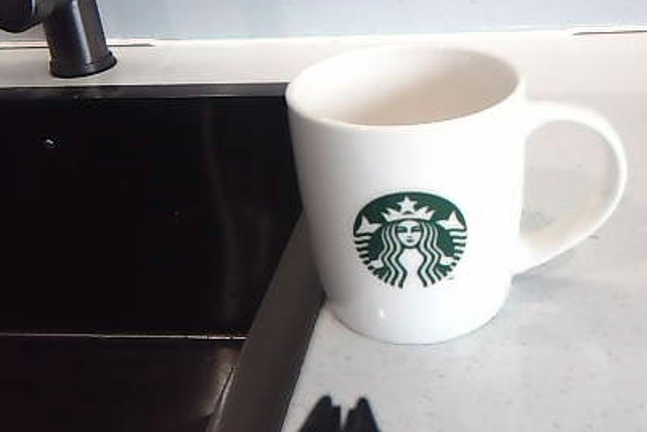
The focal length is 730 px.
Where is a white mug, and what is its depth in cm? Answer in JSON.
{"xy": [415, 188], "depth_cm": 22.2}
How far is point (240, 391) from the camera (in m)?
0.250
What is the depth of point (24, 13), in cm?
50.0
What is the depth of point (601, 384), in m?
0.248
